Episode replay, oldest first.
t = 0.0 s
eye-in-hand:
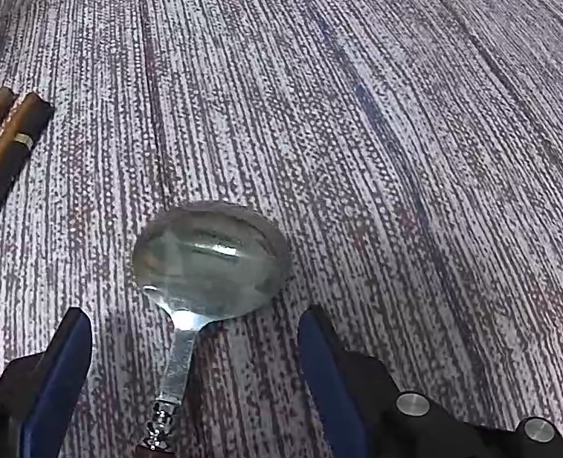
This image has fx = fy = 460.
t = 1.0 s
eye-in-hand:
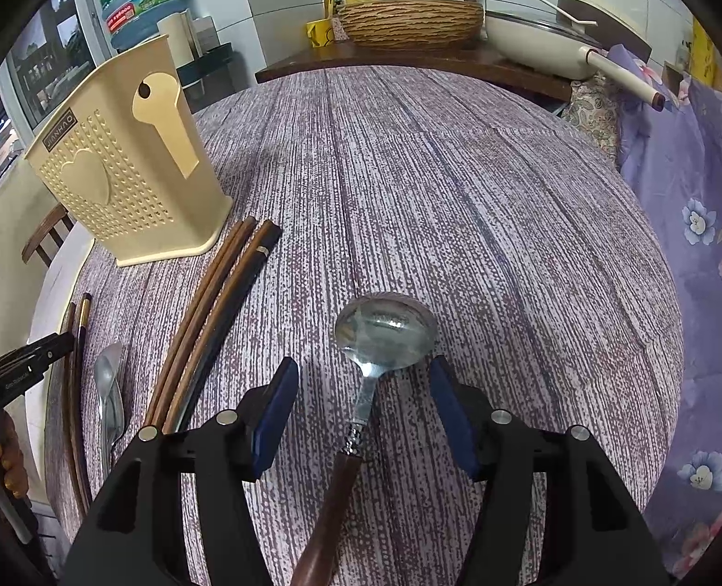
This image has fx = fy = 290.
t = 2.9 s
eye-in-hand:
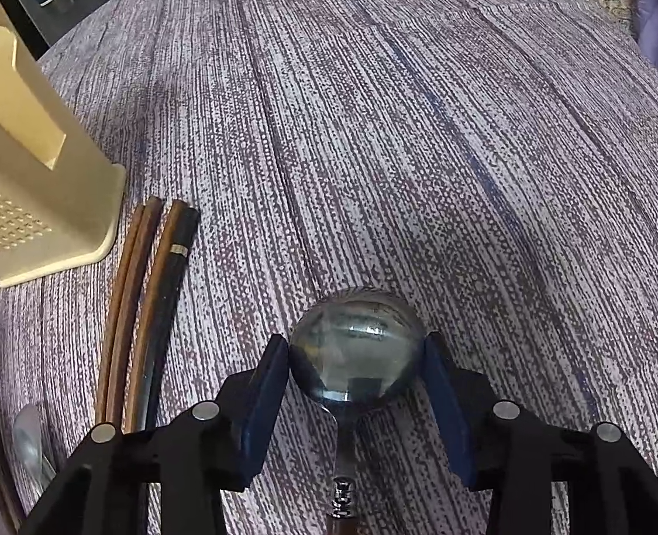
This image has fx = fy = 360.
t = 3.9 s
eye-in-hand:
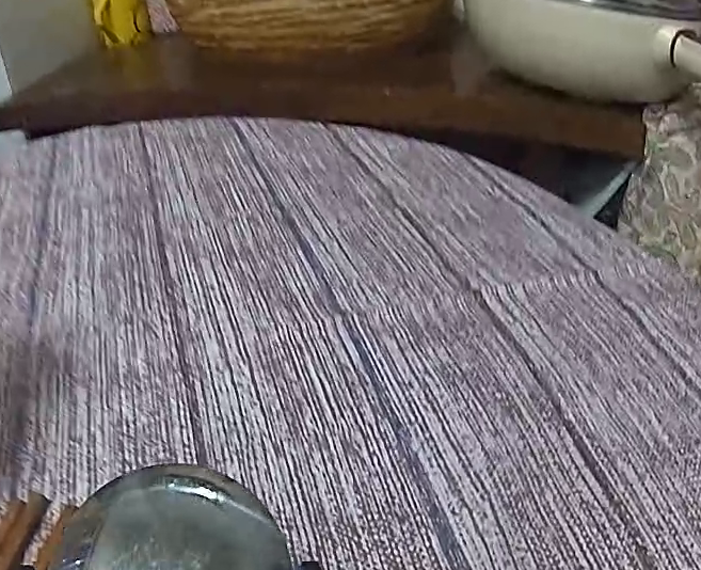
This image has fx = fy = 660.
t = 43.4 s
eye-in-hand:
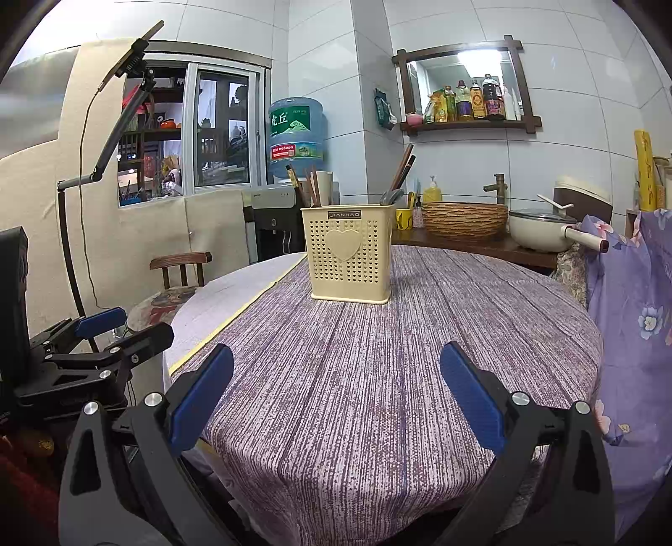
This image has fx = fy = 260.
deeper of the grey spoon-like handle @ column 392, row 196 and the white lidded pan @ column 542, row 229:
white lidded pan
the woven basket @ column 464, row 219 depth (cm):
84.0
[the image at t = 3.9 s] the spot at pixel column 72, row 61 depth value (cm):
93.0
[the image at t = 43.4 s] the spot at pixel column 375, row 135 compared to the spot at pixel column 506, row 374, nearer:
spot at pixel column 506, row 374
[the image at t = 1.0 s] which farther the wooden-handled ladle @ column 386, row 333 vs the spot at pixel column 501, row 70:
spot at pixel column 501, row 70
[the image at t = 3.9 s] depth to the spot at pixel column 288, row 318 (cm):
33.7
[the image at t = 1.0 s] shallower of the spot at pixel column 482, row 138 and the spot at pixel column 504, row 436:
spot at pixel column 504, row 436
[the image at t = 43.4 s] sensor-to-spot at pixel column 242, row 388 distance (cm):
22.4
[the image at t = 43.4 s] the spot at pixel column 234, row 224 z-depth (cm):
115.7
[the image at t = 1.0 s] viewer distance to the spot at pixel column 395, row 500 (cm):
9.6
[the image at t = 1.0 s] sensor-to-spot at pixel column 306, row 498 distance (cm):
10.0
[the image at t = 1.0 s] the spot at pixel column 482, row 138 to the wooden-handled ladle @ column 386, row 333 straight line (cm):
21.9
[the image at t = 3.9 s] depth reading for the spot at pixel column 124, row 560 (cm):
10.1
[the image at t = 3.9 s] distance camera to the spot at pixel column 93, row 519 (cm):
10.9
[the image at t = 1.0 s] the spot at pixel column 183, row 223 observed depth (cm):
16.5
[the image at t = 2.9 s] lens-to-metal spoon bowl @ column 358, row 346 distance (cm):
10.7
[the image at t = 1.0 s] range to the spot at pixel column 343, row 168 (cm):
21.6
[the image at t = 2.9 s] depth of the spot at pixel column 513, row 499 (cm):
4.7
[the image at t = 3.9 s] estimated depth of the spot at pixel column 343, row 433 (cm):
27.2
